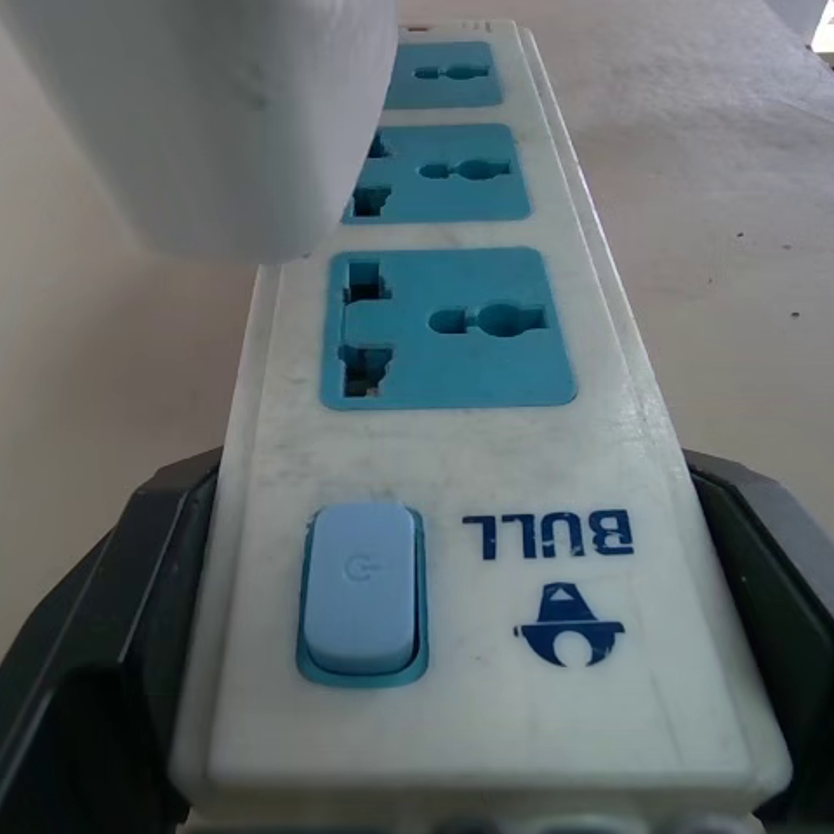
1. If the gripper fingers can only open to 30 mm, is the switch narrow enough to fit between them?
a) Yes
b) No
a
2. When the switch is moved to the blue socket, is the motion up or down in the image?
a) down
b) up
b
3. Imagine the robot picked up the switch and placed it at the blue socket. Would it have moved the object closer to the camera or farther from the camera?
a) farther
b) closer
a
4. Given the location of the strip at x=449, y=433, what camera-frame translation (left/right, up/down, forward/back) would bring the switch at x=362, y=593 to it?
10 mm to the right, then 15 mm up, then 16 mm forward
